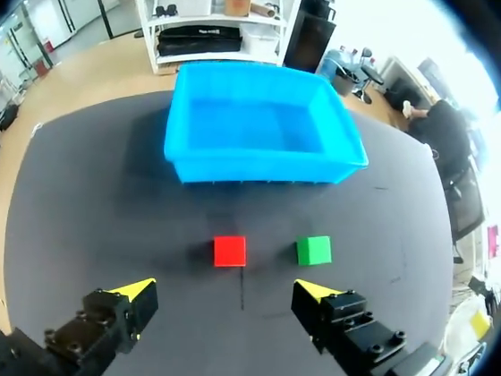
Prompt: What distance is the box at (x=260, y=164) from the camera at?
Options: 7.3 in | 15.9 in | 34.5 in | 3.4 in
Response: 7.3 in

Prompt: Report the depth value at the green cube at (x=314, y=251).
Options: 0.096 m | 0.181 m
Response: 0.181 m

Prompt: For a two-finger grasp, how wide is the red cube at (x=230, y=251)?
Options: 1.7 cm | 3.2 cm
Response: 3.2 cm

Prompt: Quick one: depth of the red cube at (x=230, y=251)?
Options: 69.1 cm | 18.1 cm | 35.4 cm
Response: 18.1 cm

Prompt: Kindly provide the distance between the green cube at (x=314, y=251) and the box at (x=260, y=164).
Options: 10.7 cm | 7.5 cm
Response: 10.7 cm

